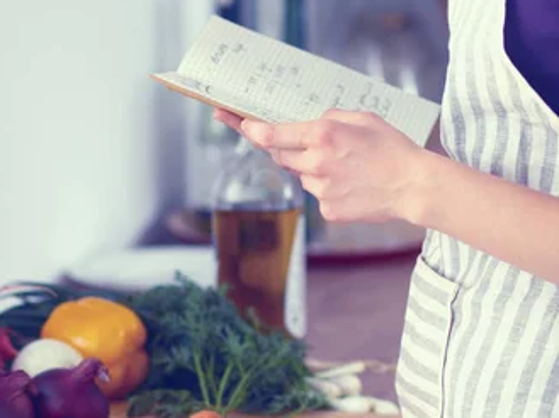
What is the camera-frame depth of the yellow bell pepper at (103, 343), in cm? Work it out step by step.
Opposite edges: (59, 304), (144, 379)
Actual size parallel to the image plane ≈ 10.7 cm
Size in pixels = √((144 - 59)² + (379 - 304)²) = 113 px
Focal length ≈ 2670 px
Depth = focal length · actual size / size in pixels = 2670 · 10.7 / 113 = 252.8 cm
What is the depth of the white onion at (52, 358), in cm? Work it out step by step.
Opposite edges: (12, 369), (79, 352)
Actual size parallel to the image plane ≈ 6.4 cm
Size in pixels = √((79 - 12)² + (369 - 352)²) = 69 px
Depth = focal length · actual size / size in pixels = 2670 · 6.4 / 69 = 247.7 cm
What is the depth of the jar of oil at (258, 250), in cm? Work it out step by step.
Opposite edges: (255, 147), (260, 321)
Actual size parallel to the image plane ≈ 19.1 cm
Size in pixels = √((260 - 255)² + (321 - 147)²) = 174 px
Depth = focal length · actual size / size in pixels = 2670 · 19.1 / 174 = 293.1 cm
